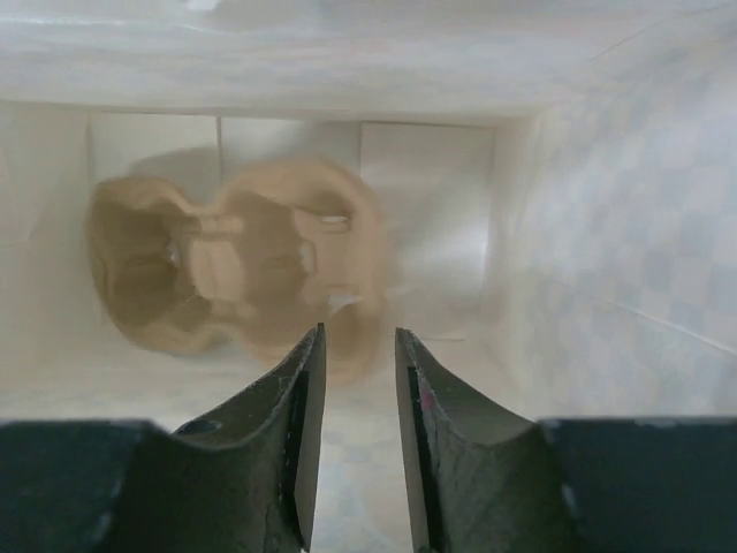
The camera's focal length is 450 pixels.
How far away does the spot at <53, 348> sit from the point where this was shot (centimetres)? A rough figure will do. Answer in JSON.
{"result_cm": 25}
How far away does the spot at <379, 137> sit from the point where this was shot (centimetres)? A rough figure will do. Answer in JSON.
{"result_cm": 30}
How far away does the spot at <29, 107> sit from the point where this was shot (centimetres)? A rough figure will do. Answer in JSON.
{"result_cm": 24}
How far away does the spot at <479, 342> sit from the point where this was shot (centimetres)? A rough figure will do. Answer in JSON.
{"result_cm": 33}
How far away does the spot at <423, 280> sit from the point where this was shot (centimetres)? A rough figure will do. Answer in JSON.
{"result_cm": 32}
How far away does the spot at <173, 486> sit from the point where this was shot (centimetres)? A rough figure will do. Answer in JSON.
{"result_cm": 4}
